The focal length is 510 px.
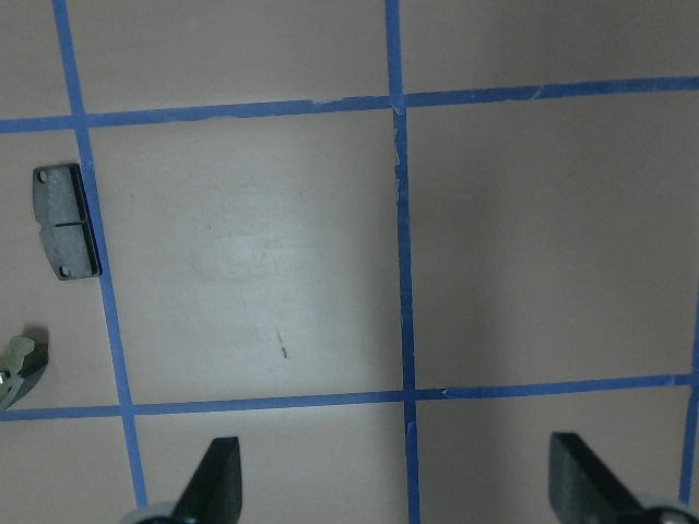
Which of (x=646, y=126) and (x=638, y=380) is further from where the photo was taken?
(x=638, y=380)

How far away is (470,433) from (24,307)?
1.274 feet

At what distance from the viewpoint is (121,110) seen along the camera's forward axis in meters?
0.382

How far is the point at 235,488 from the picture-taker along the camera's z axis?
140mm

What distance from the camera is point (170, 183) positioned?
1.290 feet

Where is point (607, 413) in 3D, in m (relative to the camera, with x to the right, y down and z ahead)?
(0.219, 0.128, 0.434)

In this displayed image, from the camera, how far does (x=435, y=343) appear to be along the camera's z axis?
42.1cm

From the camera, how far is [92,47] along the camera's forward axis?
0.372 meters

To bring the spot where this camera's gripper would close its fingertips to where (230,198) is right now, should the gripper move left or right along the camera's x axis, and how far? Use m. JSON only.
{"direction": "left", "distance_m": 0.107}

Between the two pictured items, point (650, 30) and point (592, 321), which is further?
point (592, 321)

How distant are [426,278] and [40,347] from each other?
321 mm

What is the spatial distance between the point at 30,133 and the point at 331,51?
0.238m

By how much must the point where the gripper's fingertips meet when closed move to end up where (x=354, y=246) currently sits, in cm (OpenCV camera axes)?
(-1.1, -7.2, 24.3)

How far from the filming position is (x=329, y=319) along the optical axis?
41.6 centimetres

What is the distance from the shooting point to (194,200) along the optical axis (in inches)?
15.58

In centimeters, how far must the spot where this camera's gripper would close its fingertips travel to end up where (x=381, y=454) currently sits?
30.3

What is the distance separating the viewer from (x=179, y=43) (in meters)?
0.371

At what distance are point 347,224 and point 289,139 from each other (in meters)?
0.079

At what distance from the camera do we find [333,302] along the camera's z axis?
41.3 cm

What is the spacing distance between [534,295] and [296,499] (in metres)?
0.274

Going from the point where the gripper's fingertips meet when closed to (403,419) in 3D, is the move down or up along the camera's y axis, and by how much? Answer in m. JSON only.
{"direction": "down", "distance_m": 0.077}

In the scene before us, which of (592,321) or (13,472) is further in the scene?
(13,472)

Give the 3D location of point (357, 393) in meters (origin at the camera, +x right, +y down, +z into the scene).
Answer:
(0.004, 0.110, 0.430)

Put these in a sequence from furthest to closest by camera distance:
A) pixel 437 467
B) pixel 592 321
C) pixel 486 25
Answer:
pixel 437 467, pixel 592 321, pixel 486 25

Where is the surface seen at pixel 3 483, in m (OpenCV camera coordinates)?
(-0.312, 0.196, 0.450)

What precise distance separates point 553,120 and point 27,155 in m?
0.402

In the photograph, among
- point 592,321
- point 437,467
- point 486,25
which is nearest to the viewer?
point 486,25
